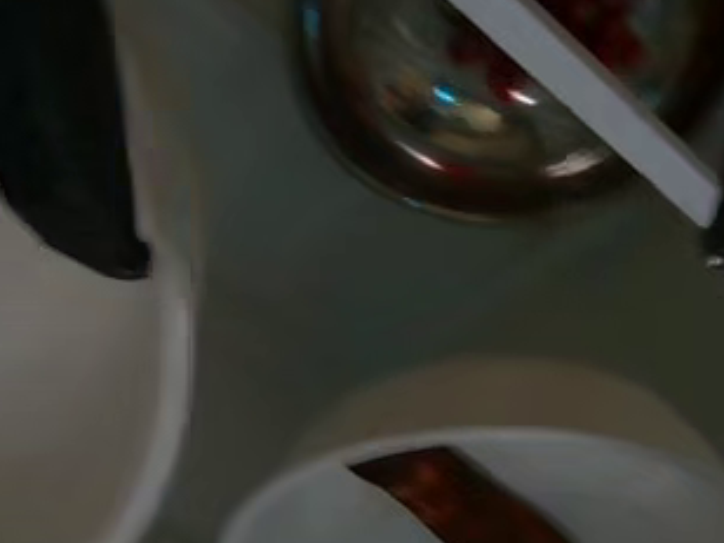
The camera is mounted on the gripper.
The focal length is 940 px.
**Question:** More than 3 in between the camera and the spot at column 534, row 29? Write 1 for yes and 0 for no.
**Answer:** 1

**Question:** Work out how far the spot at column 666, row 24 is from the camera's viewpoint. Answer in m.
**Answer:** Approximately 0.386 m

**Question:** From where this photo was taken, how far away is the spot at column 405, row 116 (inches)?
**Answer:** Approximately 15.8 in

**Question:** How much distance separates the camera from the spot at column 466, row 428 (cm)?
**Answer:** Approximately 22.4 cm

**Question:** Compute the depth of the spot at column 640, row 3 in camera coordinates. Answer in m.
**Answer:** Approximately 0.389 m

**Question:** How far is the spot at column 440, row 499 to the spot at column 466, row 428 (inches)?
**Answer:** Approximately 2.0 in

